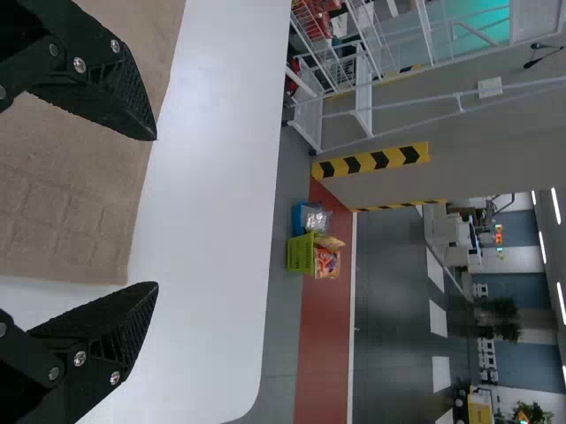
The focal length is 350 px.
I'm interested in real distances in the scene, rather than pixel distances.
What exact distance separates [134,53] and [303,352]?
6.871 feet

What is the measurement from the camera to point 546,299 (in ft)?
37.452

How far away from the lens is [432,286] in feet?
20.491

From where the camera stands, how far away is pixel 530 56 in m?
1.971

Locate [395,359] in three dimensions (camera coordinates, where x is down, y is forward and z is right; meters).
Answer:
(1.669, 3.836, 1.204)

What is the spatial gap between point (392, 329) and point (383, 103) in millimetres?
2584

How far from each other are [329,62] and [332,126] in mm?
462

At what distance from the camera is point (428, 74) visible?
7.539ft

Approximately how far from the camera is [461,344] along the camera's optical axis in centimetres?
905.2

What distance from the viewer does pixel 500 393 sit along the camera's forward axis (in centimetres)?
1139.2

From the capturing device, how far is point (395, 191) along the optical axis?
260.6 centimetres

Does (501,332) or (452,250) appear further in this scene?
(501,332)

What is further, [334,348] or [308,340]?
[334,348]

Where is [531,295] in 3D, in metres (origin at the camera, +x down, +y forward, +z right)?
(2.902, 11.643, 8.236)

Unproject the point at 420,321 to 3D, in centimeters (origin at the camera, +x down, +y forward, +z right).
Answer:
(165.6, 514.1, 197.8)

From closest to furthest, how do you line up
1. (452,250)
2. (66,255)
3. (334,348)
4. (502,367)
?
1. (66,255)
2. (334,348)
3. (452,250)
4. (502,367)

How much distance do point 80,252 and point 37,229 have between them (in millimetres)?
35

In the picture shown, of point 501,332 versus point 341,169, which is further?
point 501,332

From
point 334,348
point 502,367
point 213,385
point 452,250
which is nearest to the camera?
point 213,385

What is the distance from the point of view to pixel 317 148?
2453 millimetres

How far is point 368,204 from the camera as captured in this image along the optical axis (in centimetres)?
289.8

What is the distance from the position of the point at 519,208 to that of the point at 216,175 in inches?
561.22

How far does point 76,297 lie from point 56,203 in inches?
2.94
